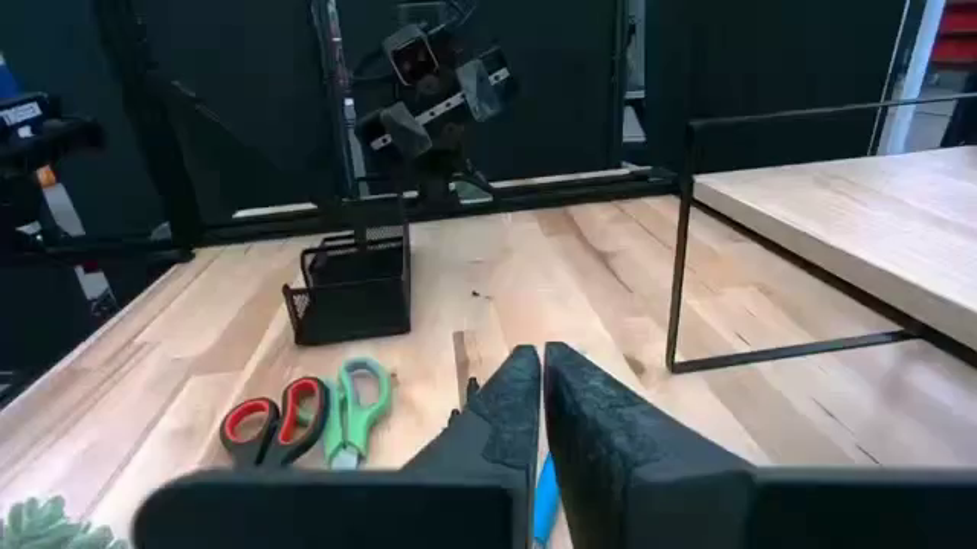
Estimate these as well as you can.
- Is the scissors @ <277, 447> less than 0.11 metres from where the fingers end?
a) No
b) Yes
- a)
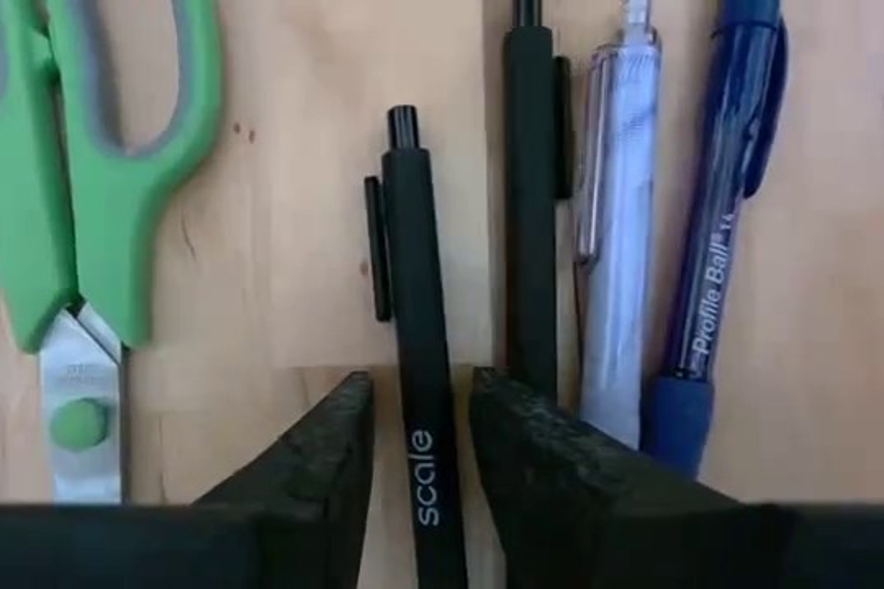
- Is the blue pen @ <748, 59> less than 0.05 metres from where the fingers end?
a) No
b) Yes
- a)
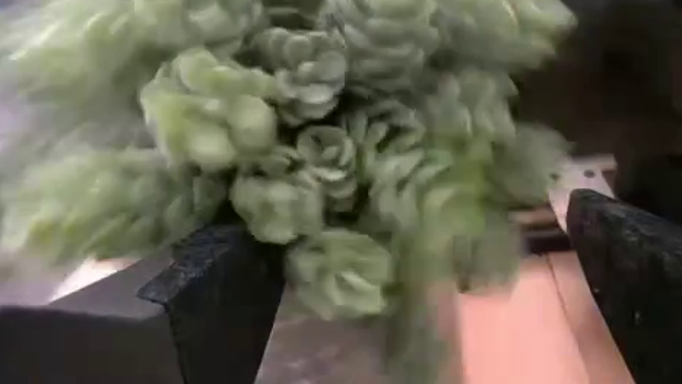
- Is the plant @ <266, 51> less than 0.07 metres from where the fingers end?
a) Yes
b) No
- a)
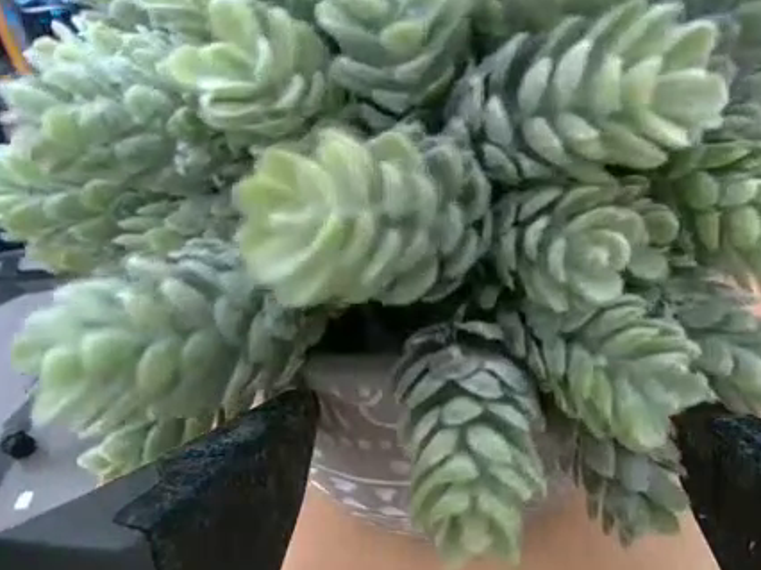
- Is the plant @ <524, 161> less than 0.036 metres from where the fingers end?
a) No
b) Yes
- a)
